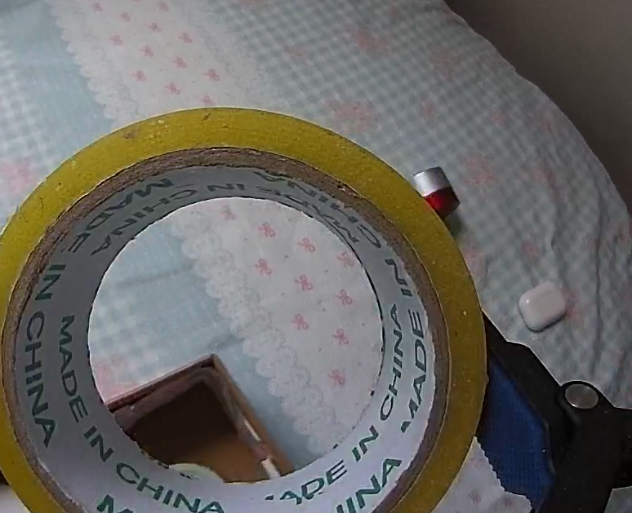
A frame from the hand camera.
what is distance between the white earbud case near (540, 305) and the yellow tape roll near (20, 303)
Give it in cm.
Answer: Roughly 52.5 centimetres.
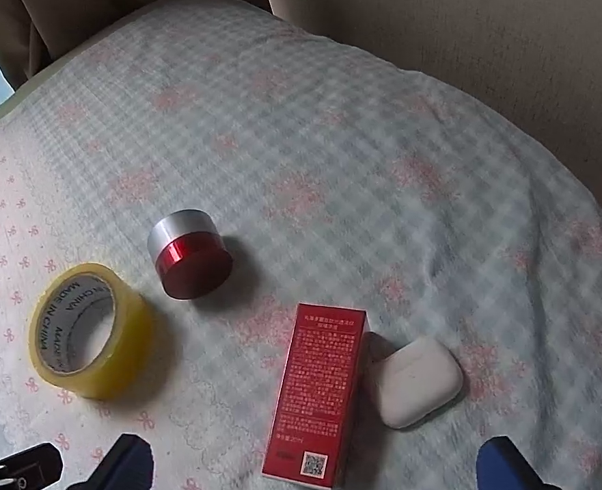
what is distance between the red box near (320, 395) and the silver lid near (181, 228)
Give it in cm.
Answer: Roughly 14.8 centimetres.
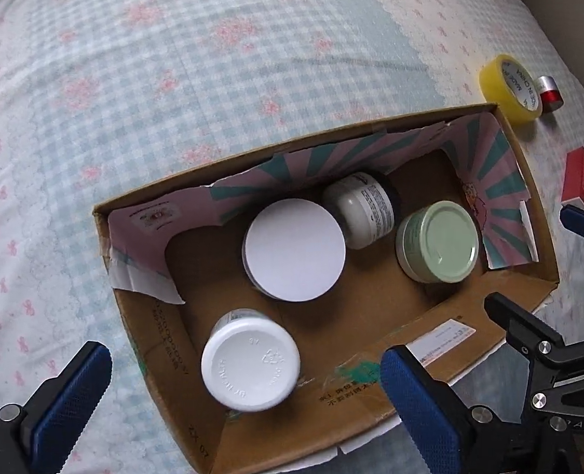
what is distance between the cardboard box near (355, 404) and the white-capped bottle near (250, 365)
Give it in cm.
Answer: Roughly 8.7 centimetres.
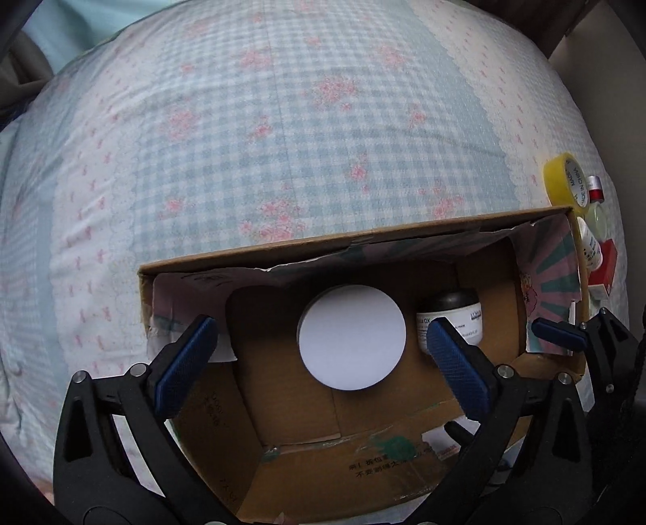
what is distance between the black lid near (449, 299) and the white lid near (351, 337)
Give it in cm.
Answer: Roughly 8.7 centimetres.
